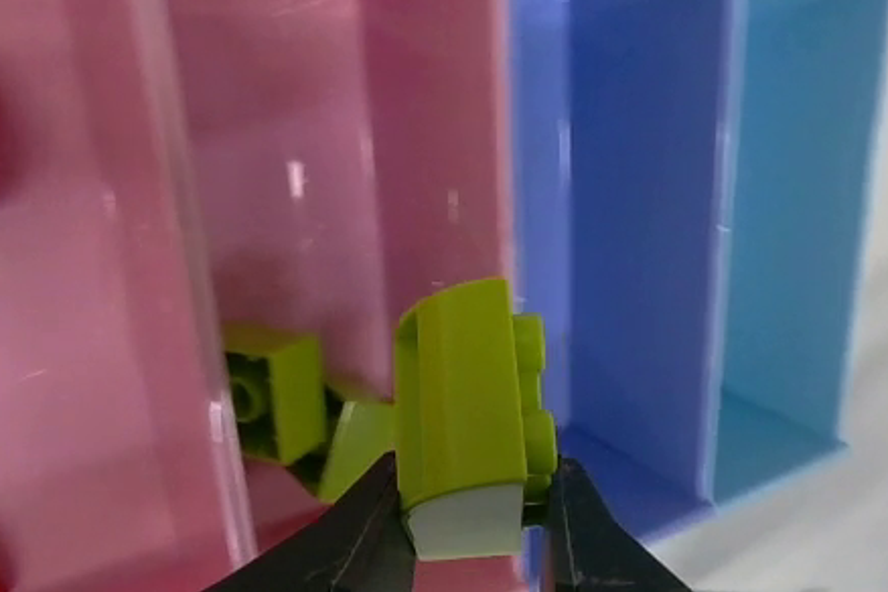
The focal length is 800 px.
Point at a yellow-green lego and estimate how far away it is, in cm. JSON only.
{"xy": [278, 388], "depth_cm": 20.5}
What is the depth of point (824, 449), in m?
0.296
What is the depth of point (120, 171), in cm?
18.0
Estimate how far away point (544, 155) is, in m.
0.271
